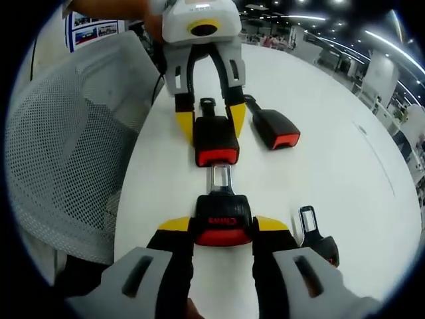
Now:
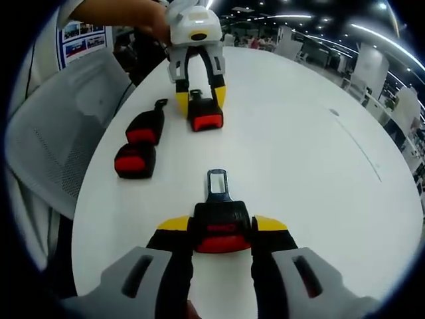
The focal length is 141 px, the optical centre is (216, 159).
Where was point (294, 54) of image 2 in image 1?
[312, 58]
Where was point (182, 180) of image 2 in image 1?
[272, 210]
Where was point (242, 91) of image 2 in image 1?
[290, 101]
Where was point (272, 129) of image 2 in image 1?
[327, 150]
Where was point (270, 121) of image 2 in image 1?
[324, 140]
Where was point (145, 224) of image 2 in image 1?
[242, 267]
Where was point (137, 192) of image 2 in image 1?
hidden
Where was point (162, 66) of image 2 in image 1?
hidden
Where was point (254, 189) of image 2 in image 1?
[328, 213]
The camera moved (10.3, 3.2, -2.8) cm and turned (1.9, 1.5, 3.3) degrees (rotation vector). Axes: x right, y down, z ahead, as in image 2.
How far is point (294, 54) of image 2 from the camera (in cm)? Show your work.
In image 1: (312, 58)
Lens distortion: too large to triangulate
Estimated depth ≈ 97.5 cm
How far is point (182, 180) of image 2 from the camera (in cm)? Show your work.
In image 1: (272, 210)
Lens distortion: too large to triangulate
Estimated depth ≈ 16.7 cm
